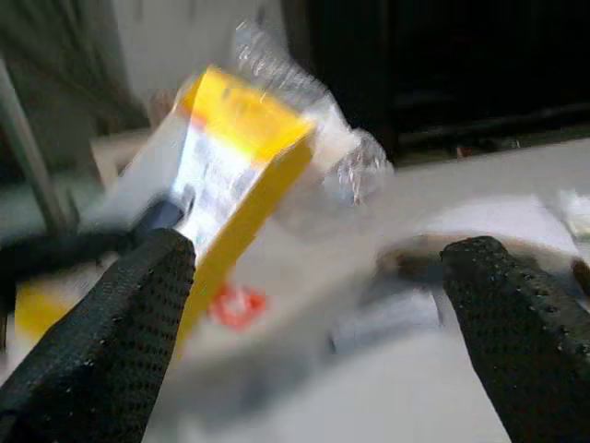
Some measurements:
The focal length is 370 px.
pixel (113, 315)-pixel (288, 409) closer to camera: pixel (113, 315)
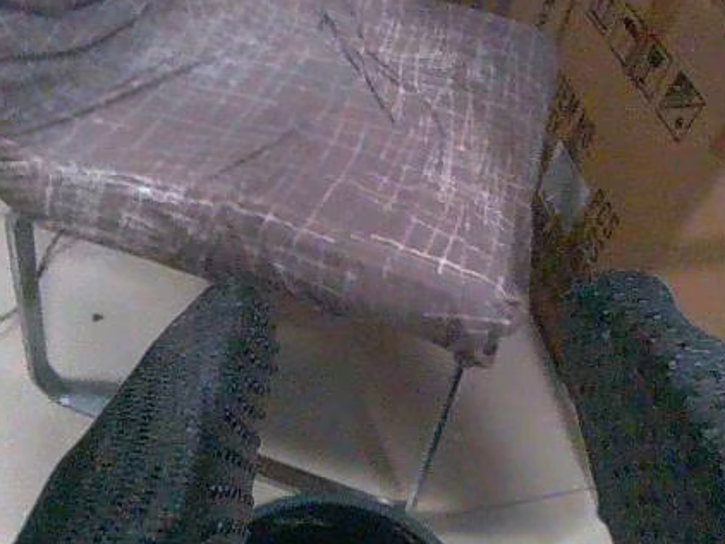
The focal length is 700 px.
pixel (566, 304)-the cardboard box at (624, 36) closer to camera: pixel (566, 304)
